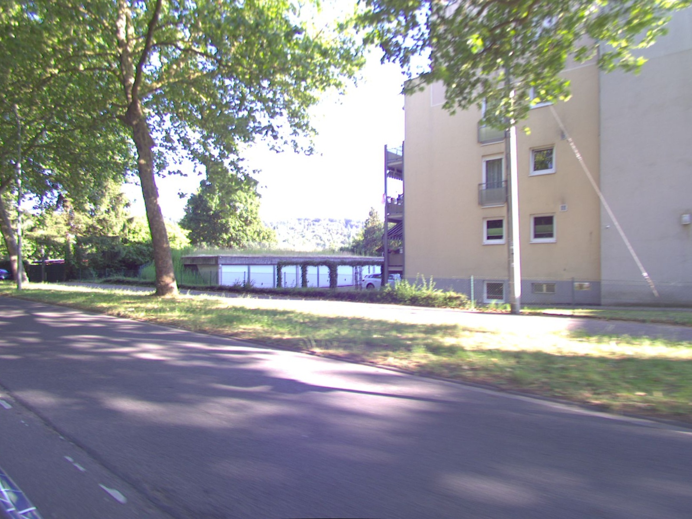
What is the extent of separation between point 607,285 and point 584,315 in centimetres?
359

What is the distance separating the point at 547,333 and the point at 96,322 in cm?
1026

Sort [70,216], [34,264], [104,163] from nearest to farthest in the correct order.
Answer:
[104,163] → [70,216] → [34,264]

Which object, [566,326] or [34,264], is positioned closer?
[566,326]

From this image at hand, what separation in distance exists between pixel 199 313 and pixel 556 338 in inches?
318

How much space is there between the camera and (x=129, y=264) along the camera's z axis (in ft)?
135

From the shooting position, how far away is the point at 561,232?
17.4m

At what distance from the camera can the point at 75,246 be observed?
1343 inches

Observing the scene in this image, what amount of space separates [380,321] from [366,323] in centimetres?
39

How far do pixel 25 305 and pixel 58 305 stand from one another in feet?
4.99

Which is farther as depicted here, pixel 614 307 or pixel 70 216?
pixel 70 216

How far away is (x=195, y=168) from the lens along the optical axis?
13985mm

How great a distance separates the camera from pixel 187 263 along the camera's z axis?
112ft

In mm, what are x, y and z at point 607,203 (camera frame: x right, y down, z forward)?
(9114, -1910, 15337)

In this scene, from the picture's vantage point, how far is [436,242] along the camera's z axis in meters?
20.8

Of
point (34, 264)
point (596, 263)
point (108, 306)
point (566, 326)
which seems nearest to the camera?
point (566, 326)

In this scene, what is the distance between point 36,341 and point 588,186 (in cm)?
1801

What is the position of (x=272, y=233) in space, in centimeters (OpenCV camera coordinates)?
(-1006, -344, 5844)

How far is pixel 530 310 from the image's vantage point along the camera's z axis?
13213 millimetres

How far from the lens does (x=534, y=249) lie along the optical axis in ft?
59.0

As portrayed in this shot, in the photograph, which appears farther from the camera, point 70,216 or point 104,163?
point 70,216

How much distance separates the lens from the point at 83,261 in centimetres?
3553

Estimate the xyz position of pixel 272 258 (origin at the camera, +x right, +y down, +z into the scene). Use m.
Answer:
(-6.16, -0.04, 35.72)
